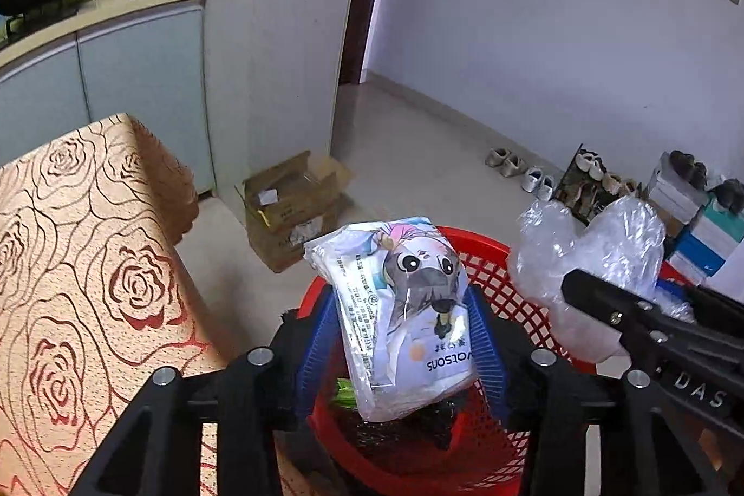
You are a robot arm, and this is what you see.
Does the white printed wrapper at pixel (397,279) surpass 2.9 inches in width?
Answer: no
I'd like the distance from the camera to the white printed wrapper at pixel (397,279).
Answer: 4.4 inches
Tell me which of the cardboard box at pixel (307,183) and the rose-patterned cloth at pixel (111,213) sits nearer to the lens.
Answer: the rose-patterned cloth
